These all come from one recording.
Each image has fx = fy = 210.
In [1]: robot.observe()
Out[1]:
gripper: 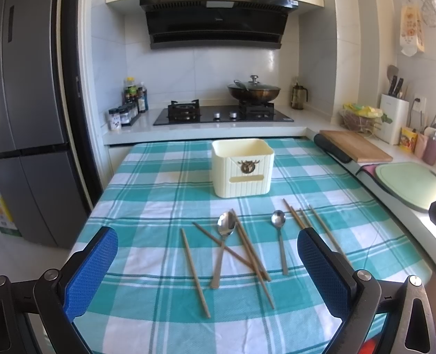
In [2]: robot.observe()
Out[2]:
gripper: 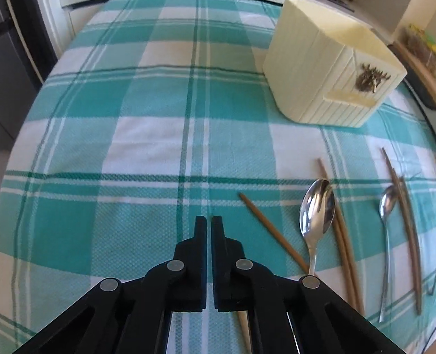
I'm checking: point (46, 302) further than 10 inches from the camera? No.
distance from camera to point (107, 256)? 6.3 inches.
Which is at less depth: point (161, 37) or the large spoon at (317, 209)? The large spoon at (317, 209).
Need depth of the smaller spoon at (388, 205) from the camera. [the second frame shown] 8.2 inches.
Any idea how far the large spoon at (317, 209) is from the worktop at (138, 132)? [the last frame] 7.8 inches.
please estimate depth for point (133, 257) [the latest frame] 6.4 inches.
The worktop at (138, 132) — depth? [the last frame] 8.4 inches.
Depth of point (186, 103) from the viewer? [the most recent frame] 9.4 inches.
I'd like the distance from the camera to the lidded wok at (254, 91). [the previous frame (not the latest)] 42.2 inches.
